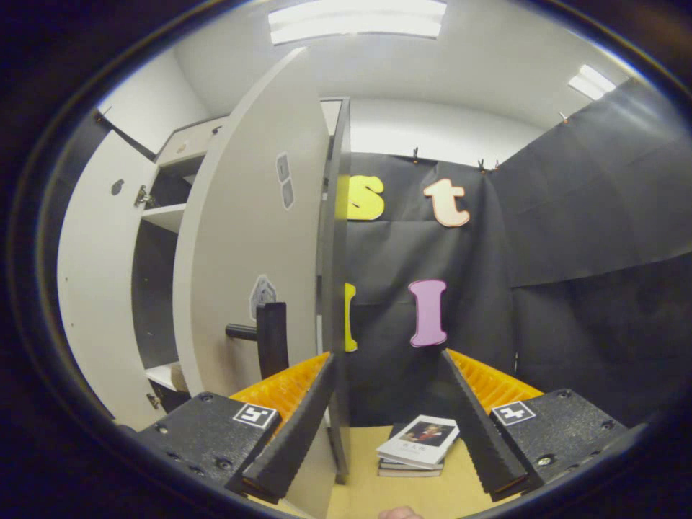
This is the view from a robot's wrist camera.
From the camera, how far is the point at x=398, y=393?
Options: 30.7 cm | 19.3 cm | 77.9 cm | 48.9 cm
77.9 cm
From the camera, how far is the point at x=373, y=331?
Options: 82.7 cm | 39.2 cm | 18.6 cm
82.7 cm
From the camera, how far is the point at x=350, y=362?
Options: 80.0 cm | 40.3 cm
80.0 cm
From the camera, how far is the point at x=407, y=199?
Options: 208.7 cm | 96.4 cm
96.4 cm
